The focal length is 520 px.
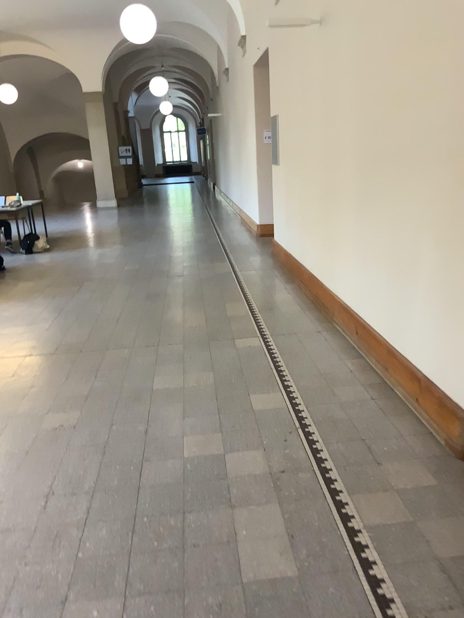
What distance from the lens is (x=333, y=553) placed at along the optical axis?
6.13ft

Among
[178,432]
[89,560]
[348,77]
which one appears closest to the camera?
[89,560]

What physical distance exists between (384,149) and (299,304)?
2.02m

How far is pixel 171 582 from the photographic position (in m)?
1.78

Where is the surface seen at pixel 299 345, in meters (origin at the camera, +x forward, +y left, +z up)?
(3.87, -0.52, -0.32)

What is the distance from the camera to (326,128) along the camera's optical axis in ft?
14.0

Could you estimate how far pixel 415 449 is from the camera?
2461 millimetres

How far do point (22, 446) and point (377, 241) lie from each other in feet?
7.93

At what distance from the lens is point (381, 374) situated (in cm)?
326

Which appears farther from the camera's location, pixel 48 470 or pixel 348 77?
pixel 348 77

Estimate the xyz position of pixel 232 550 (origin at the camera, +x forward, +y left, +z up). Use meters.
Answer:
(1.90, 0.00, -0.92)

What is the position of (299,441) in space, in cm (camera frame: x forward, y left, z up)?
(259, -34, -70)

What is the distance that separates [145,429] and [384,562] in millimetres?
1411

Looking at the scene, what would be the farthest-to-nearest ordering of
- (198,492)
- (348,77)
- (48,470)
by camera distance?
1. (348,77)
2. (48,470)
3. (198,492)

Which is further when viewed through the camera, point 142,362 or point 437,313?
point 142,362

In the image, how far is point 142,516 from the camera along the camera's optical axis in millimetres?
2113

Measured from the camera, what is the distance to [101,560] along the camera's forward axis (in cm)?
189

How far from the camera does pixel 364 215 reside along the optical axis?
138 inches

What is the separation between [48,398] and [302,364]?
1.66 meters

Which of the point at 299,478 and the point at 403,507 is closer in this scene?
the point at 403,507

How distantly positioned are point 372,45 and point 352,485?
252 centimetres

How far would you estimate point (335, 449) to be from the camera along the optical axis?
2512 mm

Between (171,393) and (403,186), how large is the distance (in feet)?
5.97
